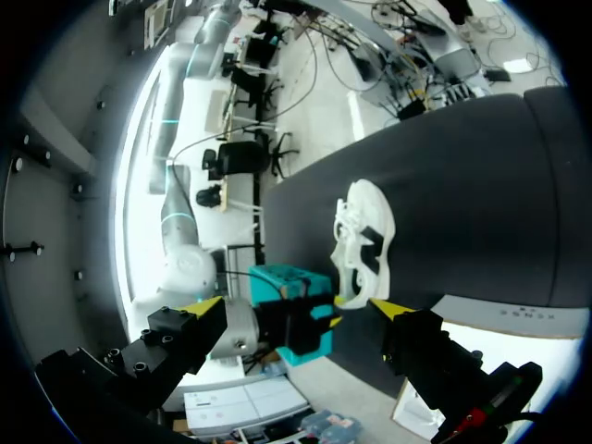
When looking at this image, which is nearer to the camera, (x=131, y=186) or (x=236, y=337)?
(x=236, y=337)

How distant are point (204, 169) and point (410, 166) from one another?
206.7 cm

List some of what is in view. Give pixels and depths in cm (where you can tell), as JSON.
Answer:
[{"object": "table sneaker", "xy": [363, 241], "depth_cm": 38.4}, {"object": "teal box", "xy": [314, 350]}]

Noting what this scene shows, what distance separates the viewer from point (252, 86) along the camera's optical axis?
2.52m

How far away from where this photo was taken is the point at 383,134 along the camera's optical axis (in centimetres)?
39.8

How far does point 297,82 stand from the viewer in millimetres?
2246

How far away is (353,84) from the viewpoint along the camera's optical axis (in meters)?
1.38

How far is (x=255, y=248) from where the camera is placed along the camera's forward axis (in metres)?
3.42

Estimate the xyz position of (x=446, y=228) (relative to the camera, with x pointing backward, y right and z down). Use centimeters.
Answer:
(-28.4, 27.4, 0.1)

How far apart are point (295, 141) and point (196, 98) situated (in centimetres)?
246.3

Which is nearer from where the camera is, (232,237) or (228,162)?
(228,162)

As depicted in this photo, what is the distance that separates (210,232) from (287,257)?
2.60 metres

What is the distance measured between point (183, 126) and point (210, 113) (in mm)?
579

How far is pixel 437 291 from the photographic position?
0.29 m

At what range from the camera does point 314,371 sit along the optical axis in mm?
2045

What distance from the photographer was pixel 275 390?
2336 mm

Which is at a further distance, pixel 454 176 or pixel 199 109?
pixel 199 109

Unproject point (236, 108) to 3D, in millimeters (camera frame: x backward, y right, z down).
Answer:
(-3232, -1219, -2366)
